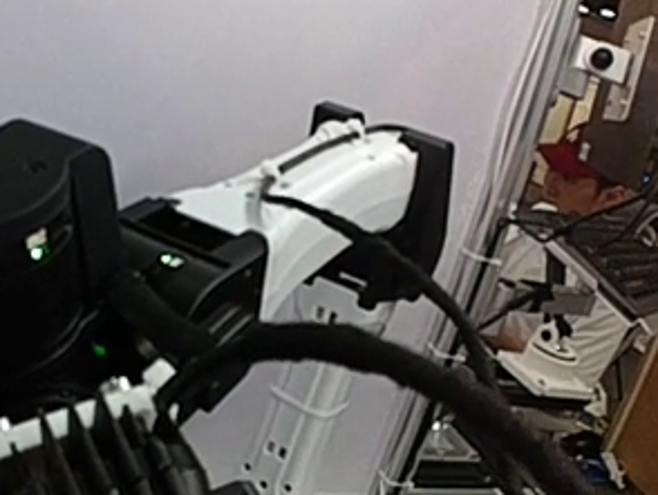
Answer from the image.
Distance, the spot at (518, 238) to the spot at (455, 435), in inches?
approximately 18.0in
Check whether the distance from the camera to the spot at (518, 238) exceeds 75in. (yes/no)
no
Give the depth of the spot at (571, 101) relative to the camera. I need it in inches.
approximately 31.1in
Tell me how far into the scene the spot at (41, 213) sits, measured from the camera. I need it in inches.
approximately 7.3in
